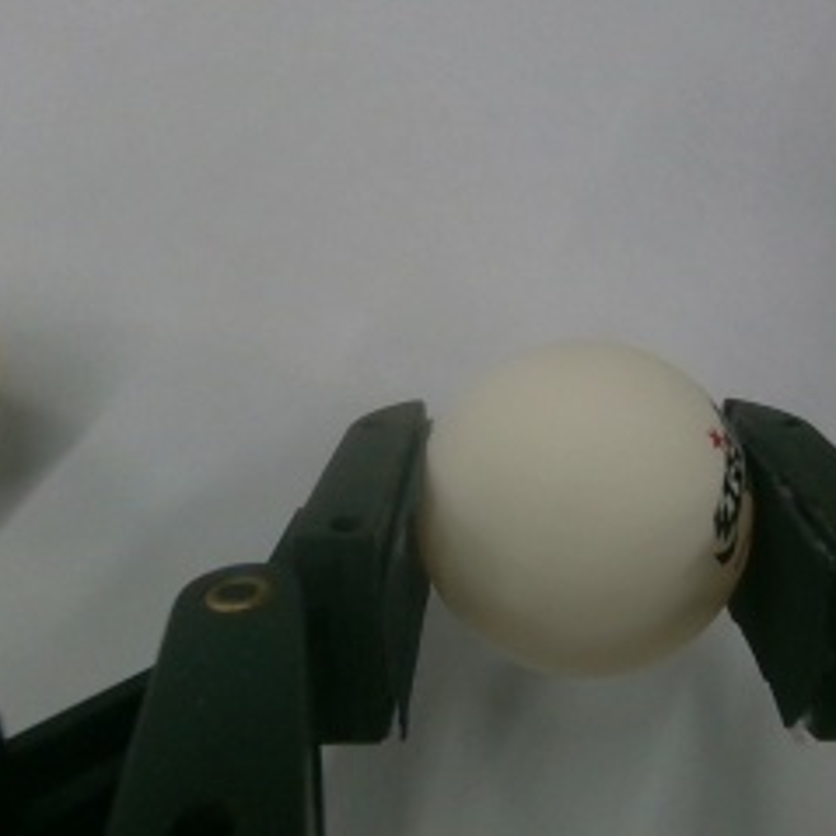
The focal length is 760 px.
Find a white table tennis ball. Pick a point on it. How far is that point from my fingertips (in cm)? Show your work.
Where the fingertips would meet: at (565, 467), depth: about 11.4 cm
White table tennis ball: at (585, 515), depth: about 6.5 cm
Forward = object depth - fingertip depth = 6.5 - 11.4 = -4.9 cm
Right of the fingertips: about -0.2 cm
Down from the fingertips: about 0.1 cm
Distance = sqrt(forward^2 + right^2 + down^2) = sqrt((-4.9)^2 + (-0.2)^2 + 0.1^2) = 4.9 cm
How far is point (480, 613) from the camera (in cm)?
7.4
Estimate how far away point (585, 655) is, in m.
0.070
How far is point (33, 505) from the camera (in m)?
0.115
